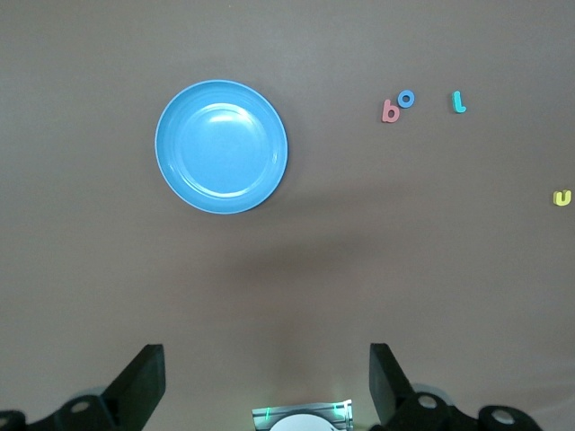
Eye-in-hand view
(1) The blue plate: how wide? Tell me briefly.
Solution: Approximately 19.7 cm.
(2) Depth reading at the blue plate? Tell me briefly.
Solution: 53.1 cm, roughly.
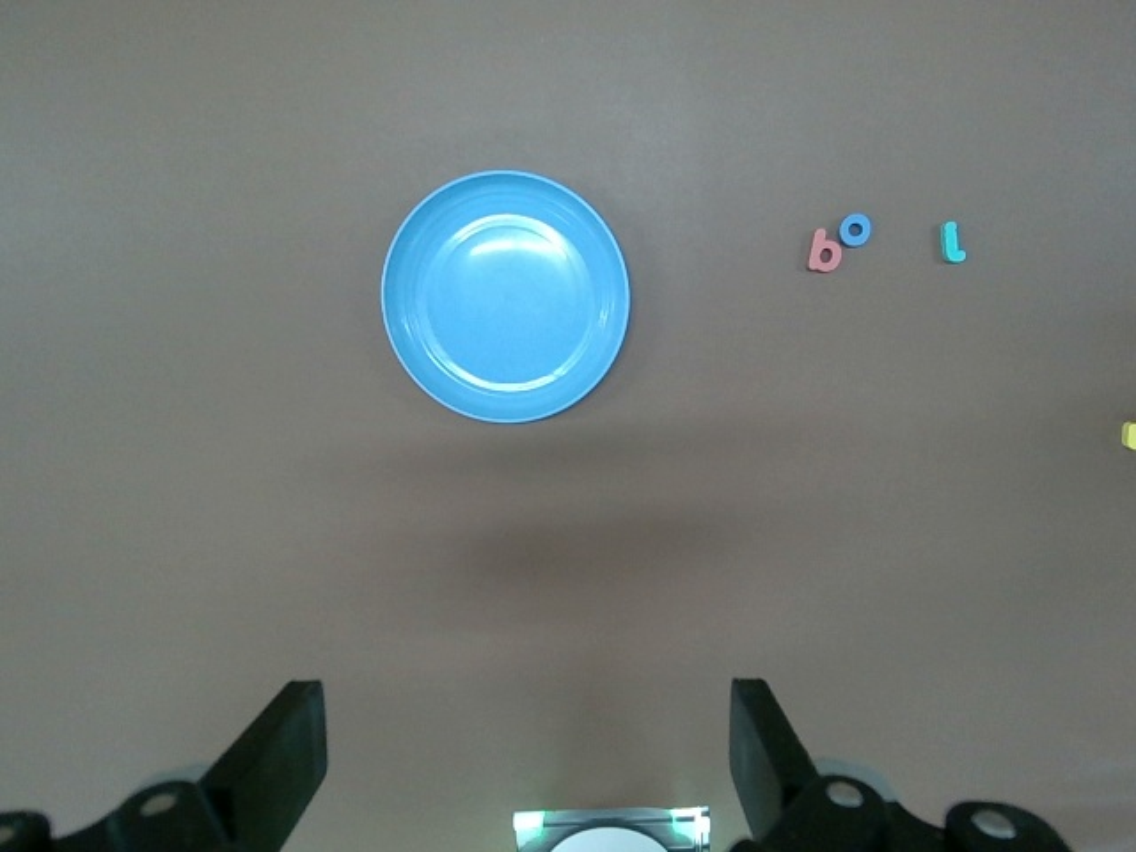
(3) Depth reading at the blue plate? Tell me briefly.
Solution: 56.3 cm, roughly.
